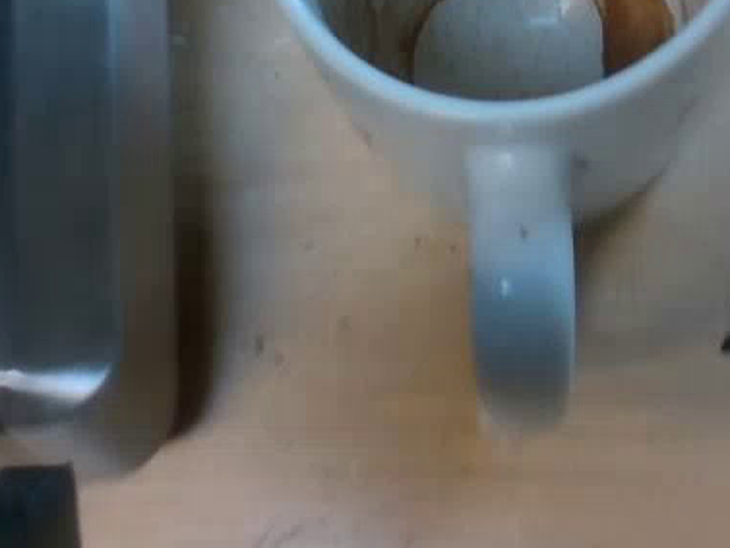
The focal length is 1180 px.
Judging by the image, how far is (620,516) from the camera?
25.0 cm

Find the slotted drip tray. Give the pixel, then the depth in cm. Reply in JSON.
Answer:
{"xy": [70, 161], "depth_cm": 22.3}

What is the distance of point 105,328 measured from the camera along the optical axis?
0.220 m

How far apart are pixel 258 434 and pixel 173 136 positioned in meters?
0.073

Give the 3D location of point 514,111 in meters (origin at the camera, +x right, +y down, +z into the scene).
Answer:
(0.022, -0.024, 0.172)

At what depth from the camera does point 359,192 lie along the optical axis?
0.270m

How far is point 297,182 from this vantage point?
272 mm

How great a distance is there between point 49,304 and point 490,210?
8.6cm

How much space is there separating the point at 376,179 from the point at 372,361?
4.2 cm

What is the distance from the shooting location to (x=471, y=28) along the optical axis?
272mm

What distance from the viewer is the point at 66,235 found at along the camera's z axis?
0.220 m

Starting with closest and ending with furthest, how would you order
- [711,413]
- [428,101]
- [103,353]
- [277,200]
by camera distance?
[428,101] → [103,353] → [711,413] → [277,200]

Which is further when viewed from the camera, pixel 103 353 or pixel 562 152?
pixel 103 353

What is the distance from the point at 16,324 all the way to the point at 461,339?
0.095 meters

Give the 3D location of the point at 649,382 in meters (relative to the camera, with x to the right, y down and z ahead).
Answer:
(0.062, 0.023, 0.254)

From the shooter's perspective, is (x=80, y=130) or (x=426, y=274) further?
(x=426, y=274)

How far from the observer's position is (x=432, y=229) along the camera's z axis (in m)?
0.266

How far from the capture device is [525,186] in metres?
0.182
